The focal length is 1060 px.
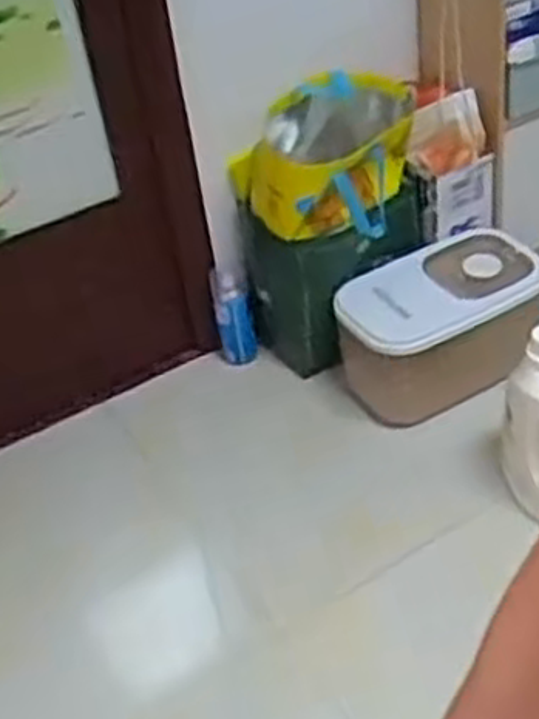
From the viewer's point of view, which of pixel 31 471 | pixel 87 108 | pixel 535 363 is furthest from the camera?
pixel 31 471

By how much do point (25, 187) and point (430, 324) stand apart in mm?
678

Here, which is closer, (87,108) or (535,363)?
(535,363)

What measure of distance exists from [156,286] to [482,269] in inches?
22.73

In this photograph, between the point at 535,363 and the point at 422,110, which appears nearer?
the point at 535,363

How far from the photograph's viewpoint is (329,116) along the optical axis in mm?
1801

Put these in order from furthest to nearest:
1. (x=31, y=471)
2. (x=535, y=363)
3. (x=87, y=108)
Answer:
(x=31, y=471), (x=87, y=108), (x=535, y=363)

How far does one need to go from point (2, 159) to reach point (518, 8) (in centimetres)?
87.2

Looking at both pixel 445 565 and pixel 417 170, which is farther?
pixel 417 170

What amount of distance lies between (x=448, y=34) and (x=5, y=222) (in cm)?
81.7

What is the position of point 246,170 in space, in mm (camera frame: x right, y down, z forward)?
(-37, -310, 1730)

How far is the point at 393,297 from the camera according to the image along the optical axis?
1.780 metres

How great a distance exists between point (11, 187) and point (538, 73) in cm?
91.1

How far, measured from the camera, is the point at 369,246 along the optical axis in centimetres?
181.5

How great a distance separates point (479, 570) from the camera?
163.3 cm

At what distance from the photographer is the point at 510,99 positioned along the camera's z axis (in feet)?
6.003

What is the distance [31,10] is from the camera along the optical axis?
1.557 metres

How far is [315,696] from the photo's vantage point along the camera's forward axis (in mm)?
1662

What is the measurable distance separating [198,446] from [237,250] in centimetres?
36.8

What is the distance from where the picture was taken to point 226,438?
198.2 centimetres

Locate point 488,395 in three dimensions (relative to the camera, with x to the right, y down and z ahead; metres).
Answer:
(0.410, 0.067, 1.963)

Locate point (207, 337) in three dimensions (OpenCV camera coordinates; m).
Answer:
(-0.114, -0.044, 2.020)

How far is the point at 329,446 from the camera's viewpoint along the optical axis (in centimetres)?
200.5
